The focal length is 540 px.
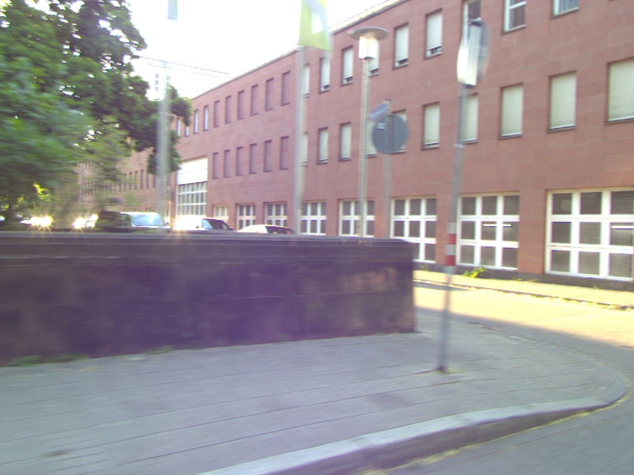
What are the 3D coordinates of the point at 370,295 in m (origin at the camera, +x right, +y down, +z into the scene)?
(0.67, 0.72, 7.03)

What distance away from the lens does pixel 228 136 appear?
30.2 metres

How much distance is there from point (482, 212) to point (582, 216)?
9.86 feet

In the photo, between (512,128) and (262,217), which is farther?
(262,217)

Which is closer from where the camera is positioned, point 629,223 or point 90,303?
point 90,303

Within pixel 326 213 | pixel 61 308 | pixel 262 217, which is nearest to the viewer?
pixel 61 308

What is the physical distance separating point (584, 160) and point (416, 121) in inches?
237

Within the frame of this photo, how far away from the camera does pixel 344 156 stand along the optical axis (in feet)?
72.6

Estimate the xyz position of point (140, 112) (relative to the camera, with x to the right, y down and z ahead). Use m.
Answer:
(-5.36, -3.66, 15.84)

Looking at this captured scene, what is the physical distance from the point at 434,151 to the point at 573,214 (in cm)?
498

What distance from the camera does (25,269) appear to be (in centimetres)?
464

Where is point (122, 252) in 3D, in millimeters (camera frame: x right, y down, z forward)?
(-1915, 146, 5135)

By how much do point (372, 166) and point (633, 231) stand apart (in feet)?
30.5

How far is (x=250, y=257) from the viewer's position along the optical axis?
597 centimetres

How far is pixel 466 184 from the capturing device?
17.4 meters

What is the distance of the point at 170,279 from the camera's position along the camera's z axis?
213 inches

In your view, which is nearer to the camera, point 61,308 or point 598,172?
point 61,308

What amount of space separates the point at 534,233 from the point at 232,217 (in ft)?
58.5

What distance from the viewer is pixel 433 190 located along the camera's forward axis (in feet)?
60.9

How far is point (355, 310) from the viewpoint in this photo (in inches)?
270

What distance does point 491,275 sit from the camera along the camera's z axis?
16.3 metres

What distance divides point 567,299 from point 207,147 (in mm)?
24417

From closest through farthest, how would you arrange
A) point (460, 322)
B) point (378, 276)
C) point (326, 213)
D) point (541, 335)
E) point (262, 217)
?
1. point (378, 276)
2. point (541, 335)
3. point (460, 322)
4. point (326, 213)
5. point (262, 217)
